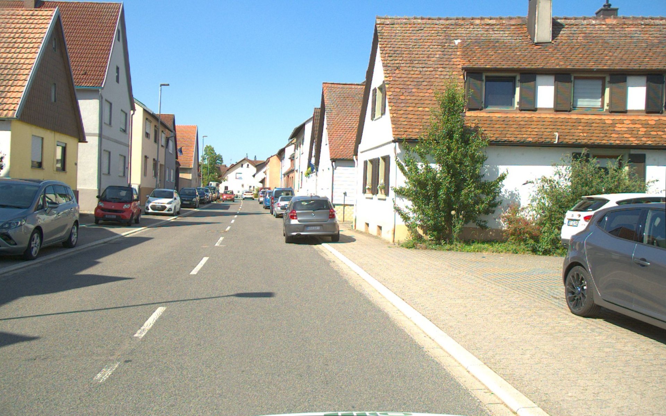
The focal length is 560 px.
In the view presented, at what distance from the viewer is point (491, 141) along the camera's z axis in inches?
672

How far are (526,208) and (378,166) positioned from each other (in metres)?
5.50

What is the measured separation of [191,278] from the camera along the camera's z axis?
31.6 feet

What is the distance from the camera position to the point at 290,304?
759cm

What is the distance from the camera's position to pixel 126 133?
3744 cm

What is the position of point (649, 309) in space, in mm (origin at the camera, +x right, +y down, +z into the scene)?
(3265, 1046, 5887)

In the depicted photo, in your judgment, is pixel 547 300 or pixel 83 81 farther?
pixel 83 81

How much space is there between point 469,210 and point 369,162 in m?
5.98

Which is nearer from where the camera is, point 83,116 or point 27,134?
point 27,134

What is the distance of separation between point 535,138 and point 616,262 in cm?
1121

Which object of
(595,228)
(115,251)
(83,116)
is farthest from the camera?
(83,116)

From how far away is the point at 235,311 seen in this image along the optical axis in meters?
7.12

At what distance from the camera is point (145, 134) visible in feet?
144

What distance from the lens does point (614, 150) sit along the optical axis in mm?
16991

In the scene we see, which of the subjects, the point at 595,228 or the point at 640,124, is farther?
the point at 640,124

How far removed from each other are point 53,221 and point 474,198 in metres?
11.2

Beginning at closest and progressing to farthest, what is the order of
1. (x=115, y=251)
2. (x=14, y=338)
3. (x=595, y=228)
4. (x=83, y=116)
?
(x=14, y=338)
(x=595, y=228)
(x=115, y=251)
(x=83, y=116)

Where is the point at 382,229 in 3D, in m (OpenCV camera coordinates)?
(1.58, 0.86, 20.02)

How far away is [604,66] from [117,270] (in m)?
15.1

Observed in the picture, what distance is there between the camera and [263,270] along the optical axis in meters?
10.7

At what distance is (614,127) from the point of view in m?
17.1

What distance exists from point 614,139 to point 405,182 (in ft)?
20.8

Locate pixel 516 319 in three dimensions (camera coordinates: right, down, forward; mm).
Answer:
(2128, 1312, 6704)
